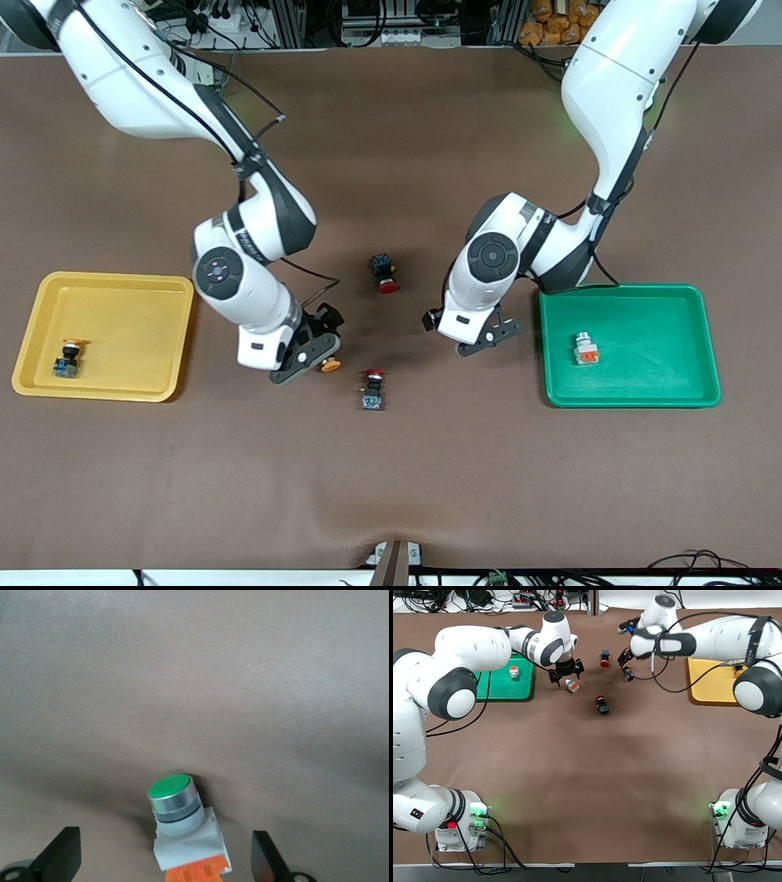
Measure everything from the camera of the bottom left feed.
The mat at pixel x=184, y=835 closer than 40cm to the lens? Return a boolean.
True
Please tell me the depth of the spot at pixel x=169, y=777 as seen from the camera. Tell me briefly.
Estimated at 16.9cm.
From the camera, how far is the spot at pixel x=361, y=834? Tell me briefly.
Roughly 18.5cm from the viewpoint.
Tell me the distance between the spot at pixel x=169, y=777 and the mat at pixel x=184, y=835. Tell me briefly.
About 3.4cm, straight-line.
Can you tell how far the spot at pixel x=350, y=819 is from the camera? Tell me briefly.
Depth: 18.2cm.
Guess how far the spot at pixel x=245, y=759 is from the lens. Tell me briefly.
About 17.1cm from the camera.
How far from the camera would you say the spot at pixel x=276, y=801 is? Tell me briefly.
Estimated at 17.8cm.
